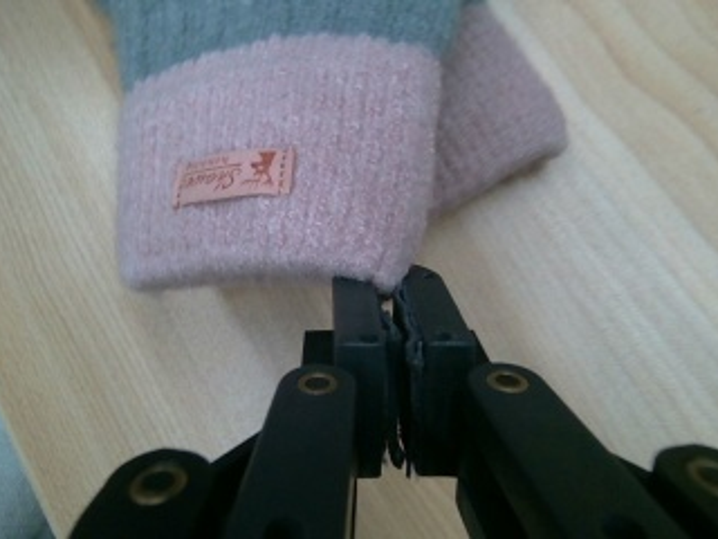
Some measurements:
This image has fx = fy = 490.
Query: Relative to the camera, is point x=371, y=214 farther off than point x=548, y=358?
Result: No.
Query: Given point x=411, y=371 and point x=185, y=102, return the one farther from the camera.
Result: Point x=185, y=102.
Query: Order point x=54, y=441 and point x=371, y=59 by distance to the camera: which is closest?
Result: Point x=371, y=59.
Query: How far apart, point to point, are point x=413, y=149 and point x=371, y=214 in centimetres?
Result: 2.2cm.
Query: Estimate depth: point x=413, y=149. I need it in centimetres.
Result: 11.9cm.
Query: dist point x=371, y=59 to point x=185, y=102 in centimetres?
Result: 5.1cm.
